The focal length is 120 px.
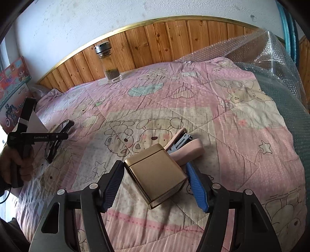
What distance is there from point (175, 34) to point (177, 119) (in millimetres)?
429

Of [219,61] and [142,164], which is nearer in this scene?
[142,164]

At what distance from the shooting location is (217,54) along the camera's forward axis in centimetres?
39.8

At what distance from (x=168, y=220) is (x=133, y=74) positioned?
0.511 m

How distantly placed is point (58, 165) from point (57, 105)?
54.4 centimetres

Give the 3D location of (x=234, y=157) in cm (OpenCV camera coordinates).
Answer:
(11.7, 3.8, 14.4)

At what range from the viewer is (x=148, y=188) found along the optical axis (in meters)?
0.095

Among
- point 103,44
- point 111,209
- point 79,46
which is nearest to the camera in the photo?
point 111,209

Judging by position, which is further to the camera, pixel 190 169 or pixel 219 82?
pixel 219 82

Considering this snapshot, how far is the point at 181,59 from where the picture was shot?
0.464 meters

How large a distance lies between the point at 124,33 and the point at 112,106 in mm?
389

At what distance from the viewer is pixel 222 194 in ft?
0.201

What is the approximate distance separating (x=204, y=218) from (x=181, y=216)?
29 mm

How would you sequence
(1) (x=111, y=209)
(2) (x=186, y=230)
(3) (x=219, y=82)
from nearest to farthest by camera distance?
(2) (x=186, y=230)
(1) (x=111, y=209)
(3) (x=219, y=82)

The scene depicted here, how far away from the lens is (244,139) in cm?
15.7

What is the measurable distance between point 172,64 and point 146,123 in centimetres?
36.9

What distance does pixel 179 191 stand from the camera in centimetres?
13.4

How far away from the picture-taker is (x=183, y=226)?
0.103 meters

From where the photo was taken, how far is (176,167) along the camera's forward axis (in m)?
0.106

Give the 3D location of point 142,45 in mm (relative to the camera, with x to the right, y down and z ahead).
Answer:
(-57, -394, 438)

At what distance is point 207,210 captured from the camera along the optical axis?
58 mm

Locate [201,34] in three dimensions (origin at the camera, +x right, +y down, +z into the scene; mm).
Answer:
(202, -418, 357)

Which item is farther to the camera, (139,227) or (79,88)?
(79,88)
